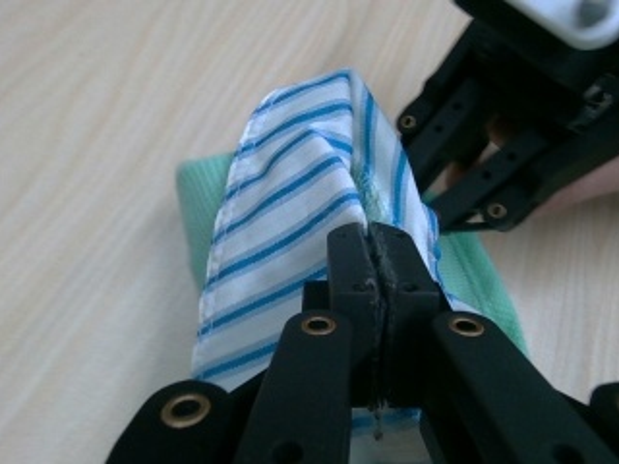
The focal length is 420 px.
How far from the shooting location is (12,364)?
0.575 ft

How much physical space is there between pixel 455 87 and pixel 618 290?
0.147 metres

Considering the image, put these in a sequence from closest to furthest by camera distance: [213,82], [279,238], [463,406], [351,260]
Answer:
[463,406], [351,260], [279,238], [213,82]

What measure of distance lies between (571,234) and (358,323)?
0.205m

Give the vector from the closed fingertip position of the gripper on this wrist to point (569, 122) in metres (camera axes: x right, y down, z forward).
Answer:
(0.077, -0.046, 0.031)

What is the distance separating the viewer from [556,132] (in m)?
0.149

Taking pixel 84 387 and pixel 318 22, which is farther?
pixel 318 22

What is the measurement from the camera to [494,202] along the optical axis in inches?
6.19

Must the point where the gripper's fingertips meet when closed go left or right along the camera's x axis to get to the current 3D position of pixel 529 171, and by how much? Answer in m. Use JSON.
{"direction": "right", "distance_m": 0.067}

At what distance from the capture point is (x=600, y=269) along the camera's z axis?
221 mm

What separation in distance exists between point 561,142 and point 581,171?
0.042 ft

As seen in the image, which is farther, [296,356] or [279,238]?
[279,238]

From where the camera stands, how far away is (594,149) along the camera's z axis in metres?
0.141

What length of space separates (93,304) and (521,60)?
0.201 metres

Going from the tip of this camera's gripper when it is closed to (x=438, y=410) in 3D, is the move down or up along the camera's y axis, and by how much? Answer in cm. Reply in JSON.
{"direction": "down", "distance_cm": 2.3}

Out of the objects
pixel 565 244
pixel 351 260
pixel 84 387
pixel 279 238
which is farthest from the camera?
pixel 565 244

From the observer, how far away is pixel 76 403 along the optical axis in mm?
170

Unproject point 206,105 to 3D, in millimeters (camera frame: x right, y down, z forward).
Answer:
(-60, -74, 247)

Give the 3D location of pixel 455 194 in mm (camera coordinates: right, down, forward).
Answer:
(57, -15, 160)

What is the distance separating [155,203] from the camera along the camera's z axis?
0.215m

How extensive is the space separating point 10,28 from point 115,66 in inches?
2.75

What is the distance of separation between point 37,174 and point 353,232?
0.188 meters

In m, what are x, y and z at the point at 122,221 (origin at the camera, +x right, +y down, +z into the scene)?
(-0.091, -0.005, 0.209)

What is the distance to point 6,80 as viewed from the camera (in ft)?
0.795

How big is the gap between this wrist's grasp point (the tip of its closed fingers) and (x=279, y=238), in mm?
35

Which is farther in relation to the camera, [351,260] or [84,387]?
[84,387]

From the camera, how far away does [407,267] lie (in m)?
0.085
